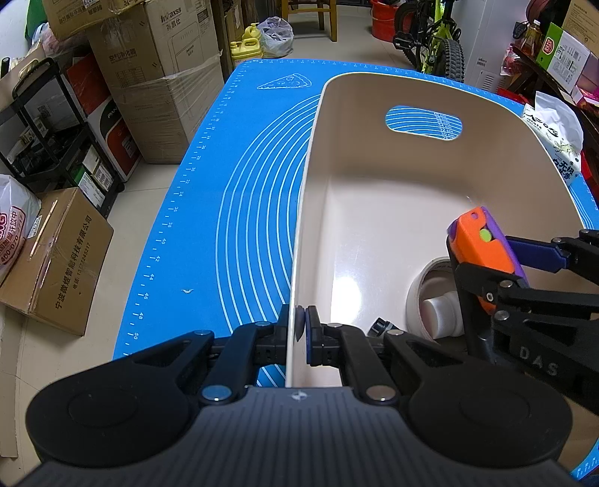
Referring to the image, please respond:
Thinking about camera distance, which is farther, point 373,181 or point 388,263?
point 373,181

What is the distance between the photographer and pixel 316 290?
0.220 m

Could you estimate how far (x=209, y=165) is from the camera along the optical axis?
0.999 ft

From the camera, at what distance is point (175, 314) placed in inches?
8.68

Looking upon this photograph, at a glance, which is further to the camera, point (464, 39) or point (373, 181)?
point (464, 39)

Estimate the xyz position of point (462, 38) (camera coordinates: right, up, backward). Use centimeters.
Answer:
(82.9, 106.1, -96.3)

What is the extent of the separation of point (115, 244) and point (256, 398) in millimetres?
936

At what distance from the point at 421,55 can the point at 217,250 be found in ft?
3.302

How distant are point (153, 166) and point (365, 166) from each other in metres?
0.944

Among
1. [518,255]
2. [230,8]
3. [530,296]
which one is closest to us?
[530,296]

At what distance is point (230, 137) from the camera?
328 millimetres

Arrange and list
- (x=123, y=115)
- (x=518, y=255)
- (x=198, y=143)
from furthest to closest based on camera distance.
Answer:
(x=123, y=115) > (x=198, y=143) > (x=518, y=255)

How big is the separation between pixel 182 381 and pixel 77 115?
3.096 feet

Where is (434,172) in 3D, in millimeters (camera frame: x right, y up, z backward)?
(144, 77, -270)

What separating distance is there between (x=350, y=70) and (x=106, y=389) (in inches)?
20.64

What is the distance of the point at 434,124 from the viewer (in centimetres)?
34.5

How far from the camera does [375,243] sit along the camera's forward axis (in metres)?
0.252

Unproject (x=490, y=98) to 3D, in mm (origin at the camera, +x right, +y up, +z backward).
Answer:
(373, 288, -402)

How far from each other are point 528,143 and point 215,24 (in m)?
1.121

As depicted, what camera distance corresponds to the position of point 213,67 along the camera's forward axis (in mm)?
844

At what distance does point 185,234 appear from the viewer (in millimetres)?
259

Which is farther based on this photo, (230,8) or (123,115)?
(230,8)

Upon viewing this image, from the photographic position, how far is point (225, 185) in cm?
28.9
